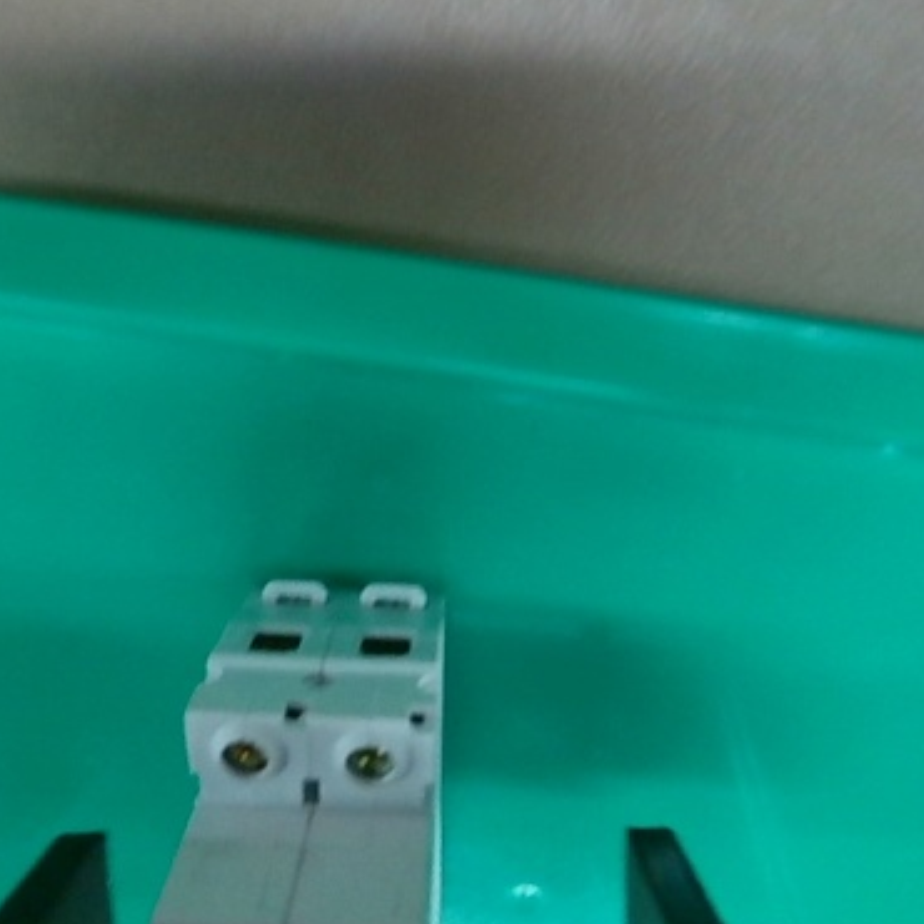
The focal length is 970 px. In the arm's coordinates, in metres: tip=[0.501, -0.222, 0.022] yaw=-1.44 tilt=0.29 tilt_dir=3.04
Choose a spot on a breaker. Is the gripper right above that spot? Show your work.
Breaker: pixel (300, 905)
Where the gripper would land: (366, 855)
Offset right in the picture: about -0.004 m
Offset up in the picture: about 0.021 m (measured in the arm's xy plane; from this camera angle, the point appears below the landing spot)
Picture right, in the arm's axes = (cos(yaw), sin(yaw)) = (cos(-1.44), sin(-1.44)) = (0.130, -0.991)
Picture up, in the arm's axes = (-sin(yaw), cos(yaw)) = (0.991, 0.130)
Move = offset right * picture right + offset up * picture up = -0.004 * (0.130, -0.991) + 0.021 * (0.991, 0.130) = (0.020, 0.007) m
Goal = tip + move = (0.501, -0.222) + (0.020, 0.007) = (0.521, -0.215) m
Distance to move = sqrt(0.020^2 + 0.007^2) = 0.021 m
Lined up (within 0.02 m)? 0.021 >= 0.02, so no
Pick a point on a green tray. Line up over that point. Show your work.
Green tray: pixel (837, 600)
Where the gripper would land: (366, 855)
Offset right in the picture: about 0.082 m
Offset up in the picture: about 0.035 m
Picture right, in the arm's axes = (cos(yaw), sin(yaw)) = (cos(-1.44), sin(-1.44)) = (0.130, -0.991)
Picture up, in the arm's axes = (-sin(yaw), cos(yaw)) = (0.991, 0.130)
Move = offset right * picture right + offset up * picture up = 0.082 * (0.130, -0.991) + 0.035 * (0.991, 0.130) = (0.045, -0.077) m
Goal = tip + move = (0.501, -0.222) + (0.045, -0.077) = (0.546, -0.299) m
Distance to move = sqrt(0.045^2 + (-0.077)^2) = 0.089 m
Lined up before the move (within 0.02 m)? 0.089 >= 0.02, so no
